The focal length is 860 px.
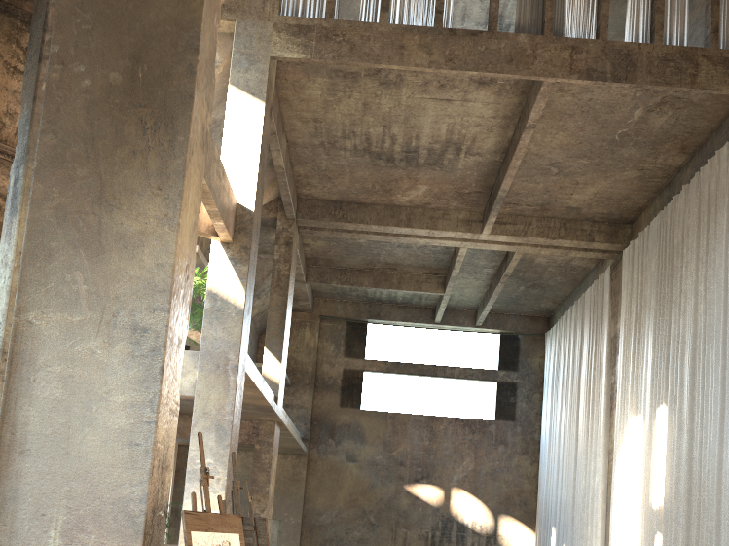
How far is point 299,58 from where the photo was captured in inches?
564

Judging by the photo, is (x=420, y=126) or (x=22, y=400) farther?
(x=420, y=126)

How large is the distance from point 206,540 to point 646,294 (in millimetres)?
15078

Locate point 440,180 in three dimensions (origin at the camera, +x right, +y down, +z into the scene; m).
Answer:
(1.70, -2.02, 19.78)

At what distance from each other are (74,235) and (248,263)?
7141 millimetres

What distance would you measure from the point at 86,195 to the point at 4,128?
2951 mm

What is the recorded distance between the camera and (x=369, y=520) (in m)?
28.3

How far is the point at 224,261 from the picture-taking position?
13.3 m

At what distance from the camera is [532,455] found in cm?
2894

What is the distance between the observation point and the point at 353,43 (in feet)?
47.2

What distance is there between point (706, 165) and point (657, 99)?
5.46 ft

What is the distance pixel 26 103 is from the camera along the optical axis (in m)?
7.78

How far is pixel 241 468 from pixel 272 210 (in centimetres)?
1092

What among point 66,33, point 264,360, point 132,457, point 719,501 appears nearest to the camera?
point 132,457

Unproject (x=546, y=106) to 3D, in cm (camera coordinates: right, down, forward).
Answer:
(330, -296, 1627)

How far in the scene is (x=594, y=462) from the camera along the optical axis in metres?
21.2

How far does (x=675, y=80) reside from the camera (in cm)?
1421

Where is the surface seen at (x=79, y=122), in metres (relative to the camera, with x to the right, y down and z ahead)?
(-2.06, -1.07, 6.43)

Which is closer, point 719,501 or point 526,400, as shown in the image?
point 719,501

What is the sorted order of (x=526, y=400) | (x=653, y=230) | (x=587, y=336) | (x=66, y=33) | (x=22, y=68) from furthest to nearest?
1. (x=526, y=400)
2. (x=587, y=336)
3. (x=653, y=230)
4. (x=22, y=68)
5. (x=66, y=33)

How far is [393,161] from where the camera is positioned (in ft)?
62.3

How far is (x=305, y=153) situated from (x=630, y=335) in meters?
8.37
